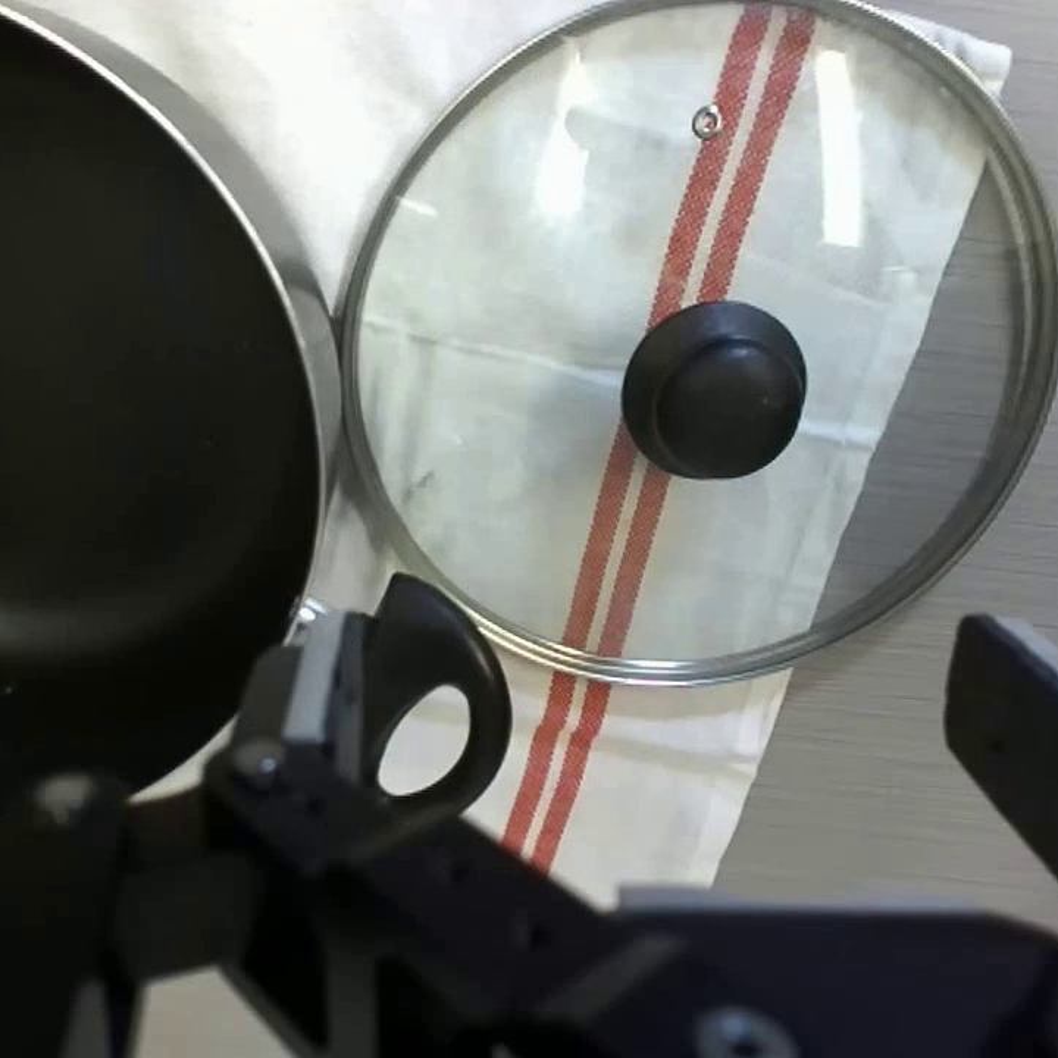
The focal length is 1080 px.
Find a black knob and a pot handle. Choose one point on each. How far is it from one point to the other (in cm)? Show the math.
Black knob: pixel (716, 369), depth: about 32.7 cm
Pot handle: pixel (422, 651), depth: about 30.5 cm
Offset in the image plane: about 12.1 cm
Depth offset = 32.7 - 30.5 = 2.2 cm
Distance = sqrt(offset in the image plane^2 + depth offset^2) = sqrt(12.1^2 + 2.2^2) = 12.3 cm
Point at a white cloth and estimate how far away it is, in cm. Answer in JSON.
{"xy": [324, 75], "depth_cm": 34.9}
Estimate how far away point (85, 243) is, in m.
0.37
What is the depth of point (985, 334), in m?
0.38
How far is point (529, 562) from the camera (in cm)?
41.1
